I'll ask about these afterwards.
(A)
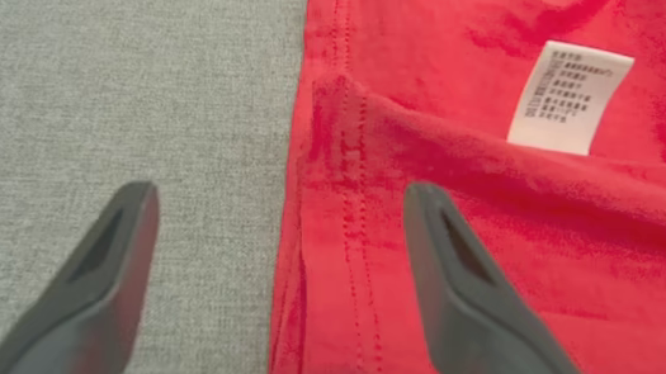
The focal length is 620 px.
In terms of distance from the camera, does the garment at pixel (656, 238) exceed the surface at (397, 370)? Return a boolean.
True
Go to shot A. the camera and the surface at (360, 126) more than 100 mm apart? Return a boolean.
True
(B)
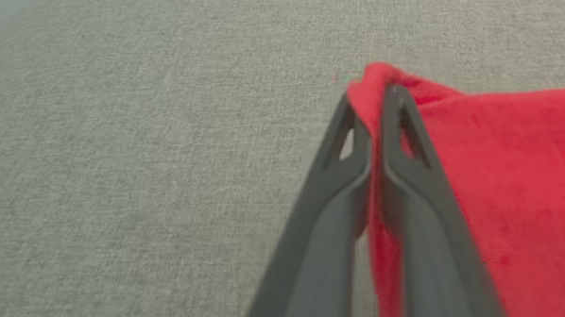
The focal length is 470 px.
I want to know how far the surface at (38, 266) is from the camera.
189 mm.
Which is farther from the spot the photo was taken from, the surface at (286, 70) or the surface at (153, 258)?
I think the surface at (286, 70).
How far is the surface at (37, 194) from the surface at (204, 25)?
Estimated: 117 mm.
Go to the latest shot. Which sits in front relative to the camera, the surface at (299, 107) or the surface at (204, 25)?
Should be the surface at (299, 107).
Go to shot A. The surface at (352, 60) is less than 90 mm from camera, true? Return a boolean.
False
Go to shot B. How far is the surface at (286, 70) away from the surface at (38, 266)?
125 mm or so.
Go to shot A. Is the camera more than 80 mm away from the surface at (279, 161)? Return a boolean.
True
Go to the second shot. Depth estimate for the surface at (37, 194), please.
Looks like 210 mm.
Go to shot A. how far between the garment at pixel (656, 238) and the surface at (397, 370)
The distance is about 87 mm.
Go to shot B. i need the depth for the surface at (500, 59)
Estimated at 203 mm.
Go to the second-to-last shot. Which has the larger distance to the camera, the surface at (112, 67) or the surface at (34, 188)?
That would be the surface at (112, 67).
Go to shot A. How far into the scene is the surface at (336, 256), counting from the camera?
The surface at (336, 256) sits about 162 mm away.
